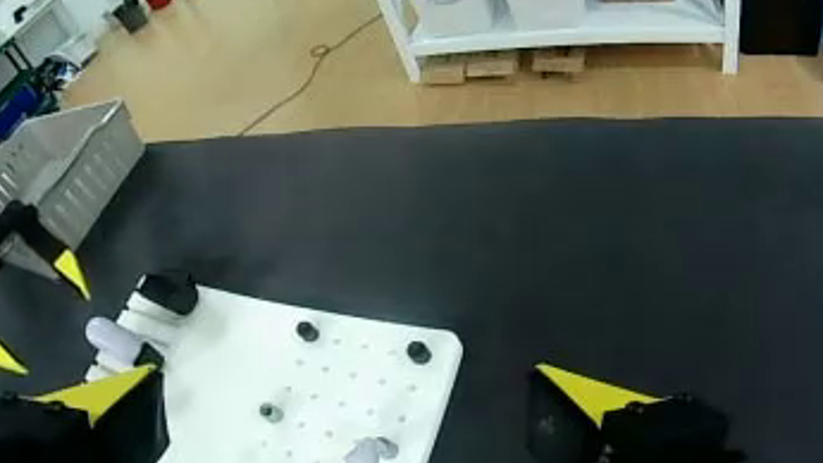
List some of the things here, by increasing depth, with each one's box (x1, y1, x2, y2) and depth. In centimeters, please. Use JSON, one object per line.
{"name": "cardboard box", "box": [530, 45, 584, 76], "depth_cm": 159.1}
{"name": "cardboard box", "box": [465, 50, 520, 79], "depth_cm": 168.1}
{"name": "cardboard box", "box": [420, 57, 465, 86], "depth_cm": 181.6}

